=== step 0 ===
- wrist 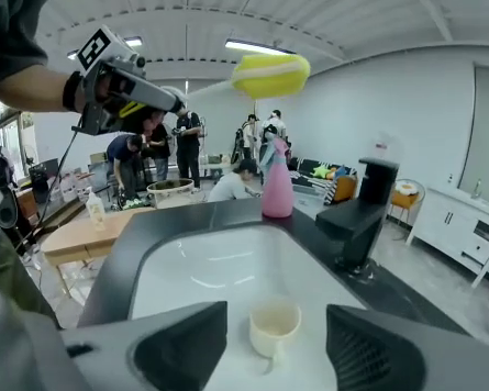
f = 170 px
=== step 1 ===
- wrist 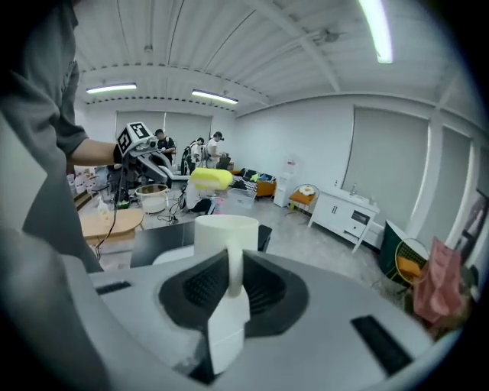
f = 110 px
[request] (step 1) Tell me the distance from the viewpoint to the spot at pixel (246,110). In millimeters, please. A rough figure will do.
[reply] 3524 mm
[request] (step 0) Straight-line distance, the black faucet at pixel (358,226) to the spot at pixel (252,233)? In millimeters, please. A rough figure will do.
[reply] 268 mm
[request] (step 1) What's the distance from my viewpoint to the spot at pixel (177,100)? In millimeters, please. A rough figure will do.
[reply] 2890 mm
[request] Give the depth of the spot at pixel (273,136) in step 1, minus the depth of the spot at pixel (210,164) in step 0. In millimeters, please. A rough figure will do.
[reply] -1261 mm
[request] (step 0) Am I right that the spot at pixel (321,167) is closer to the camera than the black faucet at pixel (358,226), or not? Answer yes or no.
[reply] No
